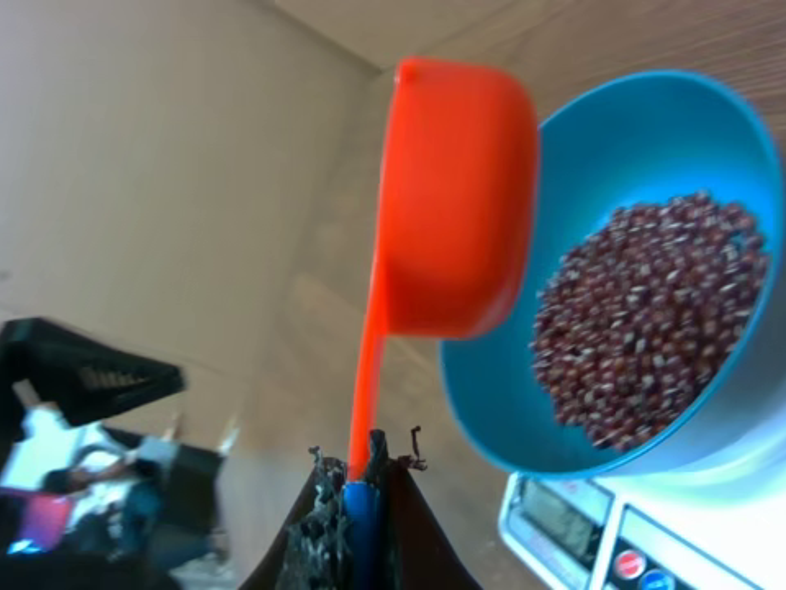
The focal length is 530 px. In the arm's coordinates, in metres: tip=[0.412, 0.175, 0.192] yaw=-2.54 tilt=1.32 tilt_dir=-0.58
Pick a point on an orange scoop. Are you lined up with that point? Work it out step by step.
Orange scoop: at (457, 182)
Where the gripper would land if it went straight down: right of the image
Error right in the image ≈ 0.031 m (as if seen from straight overhead; perspective puts the point's pixel left of the landing spot)
Error up in the image ≈ 0.051 m
Image right, in the arm's axes = (cos(yaw), sin(yaw)) = (cos(-2.54), sin(-2.54)) = (-0.824, -0.566)
Image up, in the arm's axes = (-sin(yaw), cos(yaw)) = (0.566, -0.824)
Move = error right * image right + error up * image up = 0.031 * (-0.824, -0.566) + 0.051 * (0.566, -0.824) = (0.003, -0.060) m
Target = tip + move = (0.412, 0.175) + (0.003, -0.060) = (0.415, 0.115) m
Length of the move = sqrt(0.003^2 + (-0.060)^2) = 0.060 m
Lined up (within 0.02 m)? 0.060 >= 0.02, so no
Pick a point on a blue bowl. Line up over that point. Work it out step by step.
Blue bowl: at (659, 138)
Where the gripper would land if it went straight down: right of the image
Error right in the image ≈ 0.032 m (as if seen from straight overhead; perspective puts the point's pixel left of the landing spot)
Error up in the image ≈ 0.168 m
Image right, in the arm's axes = (cos(yaw), sin(yaw)) = (cos(-2.54), sin(-2.54)) = (-0.824, -0.566)
Image up, in the arm's axes = (-sin(yaw), cos(yaw)) = (0.566, -0.824)
Move = error right * image right + error up * image up = 0.032 * (-0.824, -0.566) + 0.168 * (0.566, -0.824) = (0.069, -0.157) m
Target = tip + move = (0.412, 0.175) + (0.069, -0.157) = (0.481, 0.018) m
Length of the move = sqrt(0.069^2 + (-0.157)^2) = 0.171 m
Lined up before the move (within 0.02 m)? 0.171 >= 0.02, so no
